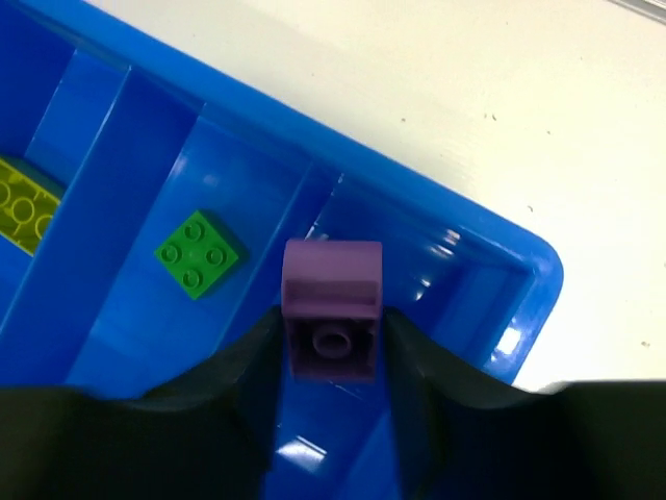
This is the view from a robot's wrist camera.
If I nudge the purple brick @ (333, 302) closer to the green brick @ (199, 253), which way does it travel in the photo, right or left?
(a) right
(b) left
b

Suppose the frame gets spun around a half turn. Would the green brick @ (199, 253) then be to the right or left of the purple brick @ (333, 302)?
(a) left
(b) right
b

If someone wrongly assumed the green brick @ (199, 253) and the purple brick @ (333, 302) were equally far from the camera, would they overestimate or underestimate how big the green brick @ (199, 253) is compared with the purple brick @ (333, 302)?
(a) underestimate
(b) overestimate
a

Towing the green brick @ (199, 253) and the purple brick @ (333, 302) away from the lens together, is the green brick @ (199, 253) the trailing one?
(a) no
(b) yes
a

